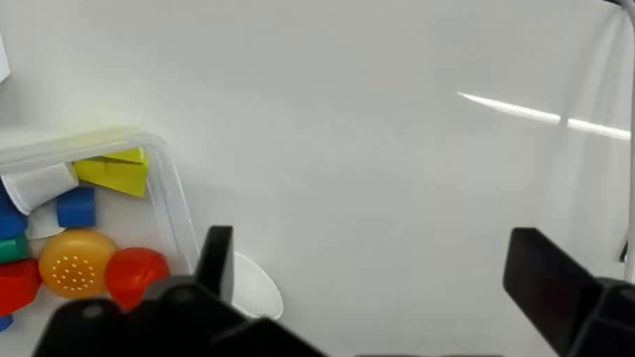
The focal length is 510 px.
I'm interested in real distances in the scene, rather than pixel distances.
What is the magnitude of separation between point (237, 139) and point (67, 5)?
0.569 ft

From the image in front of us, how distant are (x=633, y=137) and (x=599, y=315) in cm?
53.1

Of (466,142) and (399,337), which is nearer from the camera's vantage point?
(466,142)

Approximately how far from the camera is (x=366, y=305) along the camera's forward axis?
1.897ft

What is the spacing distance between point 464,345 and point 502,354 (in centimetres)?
6.3

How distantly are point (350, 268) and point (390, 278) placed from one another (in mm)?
51

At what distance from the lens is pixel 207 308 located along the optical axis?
10.8 cm

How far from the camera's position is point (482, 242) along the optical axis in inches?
23.02

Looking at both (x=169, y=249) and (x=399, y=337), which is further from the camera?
(x=399, y=337)

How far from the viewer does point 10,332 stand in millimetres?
455

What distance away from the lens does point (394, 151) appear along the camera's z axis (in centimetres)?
50.6

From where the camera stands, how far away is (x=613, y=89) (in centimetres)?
54.0

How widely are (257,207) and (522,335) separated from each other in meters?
0.401

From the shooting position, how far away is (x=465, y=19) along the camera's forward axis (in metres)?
0.471

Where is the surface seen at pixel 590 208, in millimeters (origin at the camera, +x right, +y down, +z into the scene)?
(303, 33, 600)

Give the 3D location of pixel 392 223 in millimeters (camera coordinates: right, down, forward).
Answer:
(77, 48, 543)

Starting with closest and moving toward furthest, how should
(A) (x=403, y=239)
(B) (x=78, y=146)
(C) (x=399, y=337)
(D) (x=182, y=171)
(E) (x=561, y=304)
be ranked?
1. (E) (x=561, y=304)
2. (B) (x=78, y=146)
3. (D) (x=182, y=171)
4. (A) (x=403, y=239)
5. (C) (x=399, y=337)

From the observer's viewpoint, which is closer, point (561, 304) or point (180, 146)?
point (561, 304)

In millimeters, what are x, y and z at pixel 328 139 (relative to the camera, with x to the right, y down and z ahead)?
(10, -36, 482)

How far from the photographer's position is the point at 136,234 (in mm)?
464

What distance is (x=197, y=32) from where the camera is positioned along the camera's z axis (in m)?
0.413

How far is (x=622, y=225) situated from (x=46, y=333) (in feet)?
2.176

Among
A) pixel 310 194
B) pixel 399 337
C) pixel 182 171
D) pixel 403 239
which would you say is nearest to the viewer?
pixel 182 171
